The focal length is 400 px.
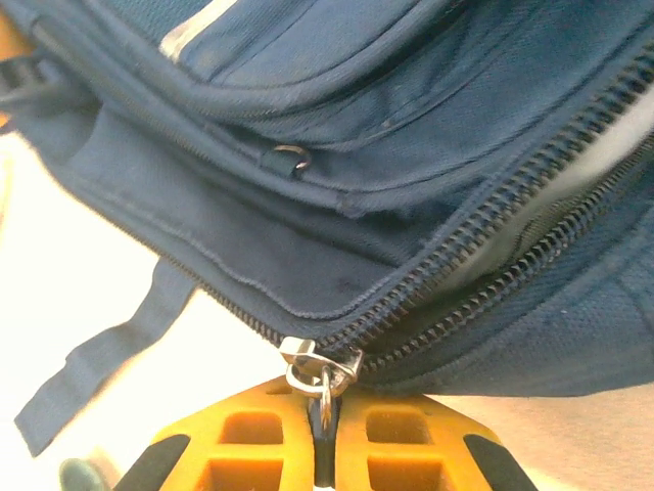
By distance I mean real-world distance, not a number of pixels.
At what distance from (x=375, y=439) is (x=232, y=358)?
11.3cm

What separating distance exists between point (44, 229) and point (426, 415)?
0.28 m

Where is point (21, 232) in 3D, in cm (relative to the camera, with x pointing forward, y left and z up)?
(26.9, 20.4, 0.7)

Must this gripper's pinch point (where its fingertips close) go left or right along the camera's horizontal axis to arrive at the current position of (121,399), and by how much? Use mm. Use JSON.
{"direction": "left", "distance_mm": 101}

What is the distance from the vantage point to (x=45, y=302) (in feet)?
0.79

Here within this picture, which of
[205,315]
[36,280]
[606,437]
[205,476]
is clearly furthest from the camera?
[36,280]

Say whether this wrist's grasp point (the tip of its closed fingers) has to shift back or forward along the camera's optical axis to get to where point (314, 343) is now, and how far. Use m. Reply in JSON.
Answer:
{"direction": "back", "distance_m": 0.024}

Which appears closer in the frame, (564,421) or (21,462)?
(564,421)

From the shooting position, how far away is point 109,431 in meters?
0.20

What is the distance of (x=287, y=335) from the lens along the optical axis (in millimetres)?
73

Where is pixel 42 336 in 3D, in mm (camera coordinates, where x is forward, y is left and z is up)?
(235, 166, -55)

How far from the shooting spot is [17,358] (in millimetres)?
241

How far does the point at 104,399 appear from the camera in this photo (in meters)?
0.20

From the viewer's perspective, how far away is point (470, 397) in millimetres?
132

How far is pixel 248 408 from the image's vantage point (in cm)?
7.2

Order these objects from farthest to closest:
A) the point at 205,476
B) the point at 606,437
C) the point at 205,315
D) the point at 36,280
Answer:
1. the point at 36,280
2. the point at 205,315
3. the point at 606,437
4. the point at 205,476

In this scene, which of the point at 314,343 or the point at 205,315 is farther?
the point at 205,315

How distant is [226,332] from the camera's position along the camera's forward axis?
0.18 metres

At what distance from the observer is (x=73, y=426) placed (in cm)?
20.8

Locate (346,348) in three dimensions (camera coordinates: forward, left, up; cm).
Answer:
(6.9, -0.4, -1.8)

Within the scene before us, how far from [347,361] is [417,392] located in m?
0.02

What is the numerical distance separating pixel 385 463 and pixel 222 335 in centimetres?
13.3

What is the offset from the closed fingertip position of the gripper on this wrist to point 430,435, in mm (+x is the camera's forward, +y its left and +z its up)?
(-30, -16, 3)

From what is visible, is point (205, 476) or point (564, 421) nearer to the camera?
point (205, 476)

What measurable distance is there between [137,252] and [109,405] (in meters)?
0.08

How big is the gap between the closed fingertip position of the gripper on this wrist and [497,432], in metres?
0.07

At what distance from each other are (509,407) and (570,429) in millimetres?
17
